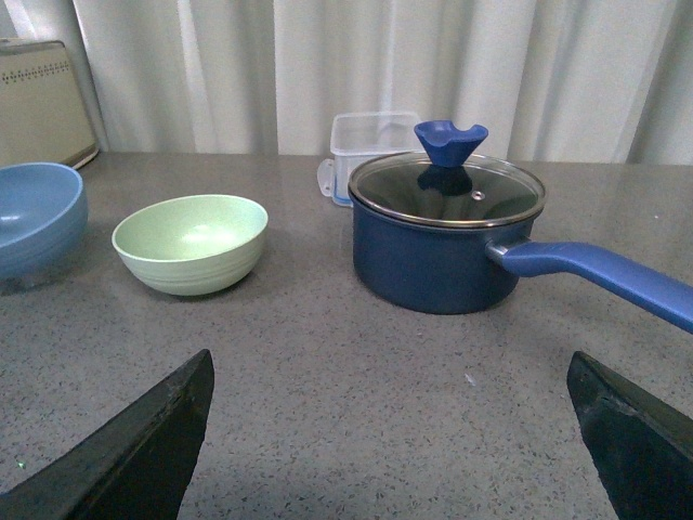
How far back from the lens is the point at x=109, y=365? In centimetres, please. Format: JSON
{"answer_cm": 31.5}
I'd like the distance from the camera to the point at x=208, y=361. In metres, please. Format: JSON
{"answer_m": 0.097}
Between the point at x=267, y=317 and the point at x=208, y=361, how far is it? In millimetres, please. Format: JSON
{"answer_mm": 268}
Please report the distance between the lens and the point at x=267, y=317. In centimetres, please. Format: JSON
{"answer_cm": 36.2}
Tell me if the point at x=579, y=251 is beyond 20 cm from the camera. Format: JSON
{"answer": true}
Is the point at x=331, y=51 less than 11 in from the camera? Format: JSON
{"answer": false}
